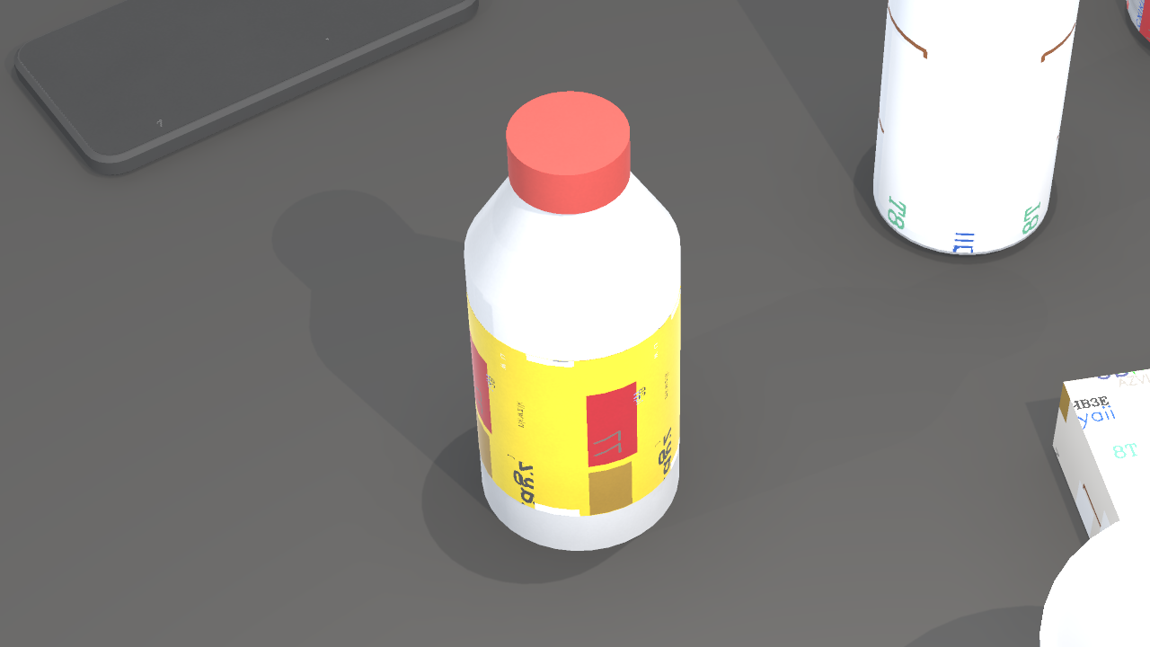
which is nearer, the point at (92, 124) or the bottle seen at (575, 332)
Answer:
The bottle seen at (575, 332).
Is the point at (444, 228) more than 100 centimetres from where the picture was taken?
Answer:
No.
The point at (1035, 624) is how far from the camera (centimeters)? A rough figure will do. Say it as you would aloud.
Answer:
Sixty-eight centimetres.
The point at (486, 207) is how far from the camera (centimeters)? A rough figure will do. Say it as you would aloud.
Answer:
Sixty-five centimetres.
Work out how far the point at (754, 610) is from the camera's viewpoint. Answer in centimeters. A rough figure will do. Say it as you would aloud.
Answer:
Sixty-nine centimetres.
